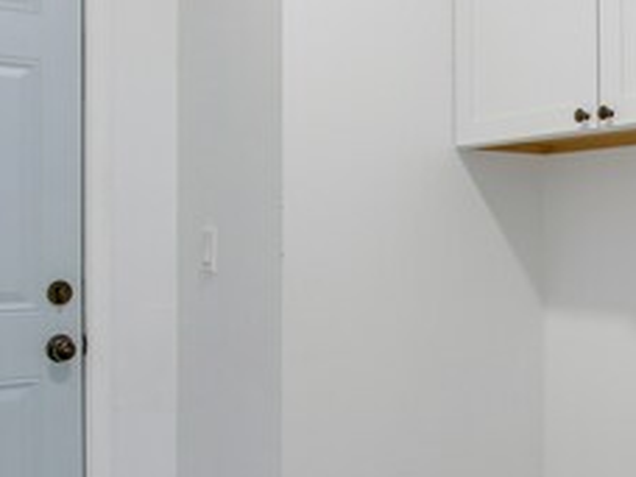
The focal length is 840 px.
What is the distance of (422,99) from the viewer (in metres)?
2.21

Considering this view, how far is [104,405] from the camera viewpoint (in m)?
2.43

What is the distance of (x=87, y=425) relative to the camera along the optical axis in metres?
2.41

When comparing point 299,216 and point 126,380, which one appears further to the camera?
point 126,380

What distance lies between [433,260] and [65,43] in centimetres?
120

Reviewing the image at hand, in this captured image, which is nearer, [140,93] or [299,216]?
[299,216]

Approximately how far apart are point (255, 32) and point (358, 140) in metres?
0.38

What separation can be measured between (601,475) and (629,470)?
96mm

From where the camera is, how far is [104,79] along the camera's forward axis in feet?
7.99

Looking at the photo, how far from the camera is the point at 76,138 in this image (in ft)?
7.92

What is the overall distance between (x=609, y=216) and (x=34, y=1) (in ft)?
5.51

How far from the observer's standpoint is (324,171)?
206cm

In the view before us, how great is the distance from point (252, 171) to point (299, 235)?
23 cm

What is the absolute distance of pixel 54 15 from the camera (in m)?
2.39

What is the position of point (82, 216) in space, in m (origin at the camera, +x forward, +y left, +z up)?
(2.43, 0.67, 0.06)

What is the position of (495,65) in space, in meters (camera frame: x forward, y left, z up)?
(2.11, -0.45, 0.44)

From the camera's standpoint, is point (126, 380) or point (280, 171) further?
point (126, 380)

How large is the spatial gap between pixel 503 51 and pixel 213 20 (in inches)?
31.8

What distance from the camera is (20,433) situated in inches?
91.7

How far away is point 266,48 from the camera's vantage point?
6.81 ft

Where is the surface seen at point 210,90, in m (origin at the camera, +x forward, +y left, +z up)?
(2.36, 0.30, 0.41)
